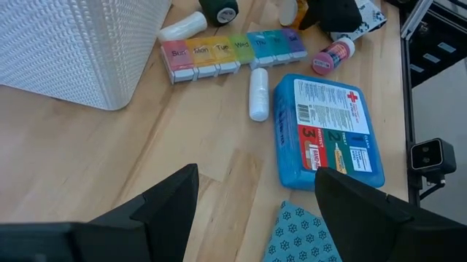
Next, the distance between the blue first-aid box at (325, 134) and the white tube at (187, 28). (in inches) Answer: 9.5 inches
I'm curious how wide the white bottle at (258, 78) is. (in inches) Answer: 1.0 inches
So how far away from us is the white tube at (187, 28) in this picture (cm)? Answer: 33.8 centimetres
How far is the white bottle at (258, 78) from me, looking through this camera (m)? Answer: 0.336 metres
